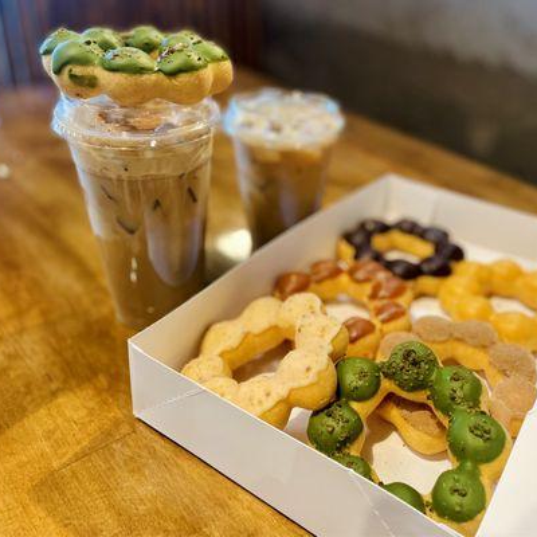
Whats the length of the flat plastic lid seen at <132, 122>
3.7 inches
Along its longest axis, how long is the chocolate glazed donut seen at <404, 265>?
3.4 inches
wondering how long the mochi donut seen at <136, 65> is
4.1 inches
